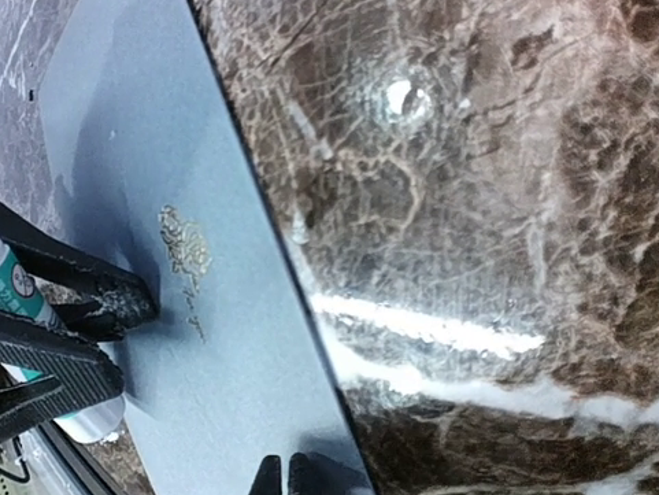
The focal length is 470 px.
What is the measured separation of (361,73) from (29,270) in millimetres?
107

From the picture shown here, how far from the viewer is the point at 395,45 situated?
0.068 meters

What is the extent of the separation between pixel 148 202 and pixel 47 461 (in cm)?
29.3

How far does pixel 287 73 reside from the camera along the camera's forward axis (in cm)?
8.3

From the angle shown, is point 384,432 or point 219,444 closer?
point 384,432

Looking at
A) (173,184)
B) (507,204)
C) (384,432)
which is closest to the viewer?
(507,204)

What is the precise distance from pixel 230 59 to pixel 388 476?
89 millimetres

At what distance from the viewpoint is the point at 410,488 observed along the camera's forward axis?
3.12 inches

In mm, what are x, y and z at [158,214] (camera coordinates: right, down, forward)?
(-45, -9, 118)

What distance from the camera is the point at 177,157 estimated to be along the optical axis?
108 millimetres

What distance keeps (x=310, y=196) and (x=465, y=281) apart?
3.2cm

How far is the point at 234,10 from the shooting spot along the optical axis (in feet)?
0.290

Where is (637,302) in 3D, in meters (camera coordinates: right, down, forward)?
(0.040, 0.007, 0.051)

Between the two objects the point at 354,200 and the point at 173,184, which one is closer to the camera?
the point at 354,200

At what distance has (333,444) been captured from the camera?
3.52 inches

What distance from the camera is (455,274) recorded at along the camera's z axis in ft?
0.223

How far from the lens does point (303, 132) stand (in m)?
0.082

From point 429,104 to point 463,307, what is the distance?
0.099 feet

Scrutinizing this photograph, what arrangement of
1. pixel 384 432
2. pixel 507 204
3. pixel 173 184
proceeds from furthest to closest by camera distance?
pixel 173 184
pixel 384 432
pixel 507 204

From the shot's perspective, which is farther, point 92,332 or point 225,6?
point 92,332

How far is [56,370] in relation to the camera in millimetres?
95

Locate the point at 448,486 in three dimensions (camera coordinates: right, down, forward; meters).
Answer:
(0.022, 0.042, 0.074)

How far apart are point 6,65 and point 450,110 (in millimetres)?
275
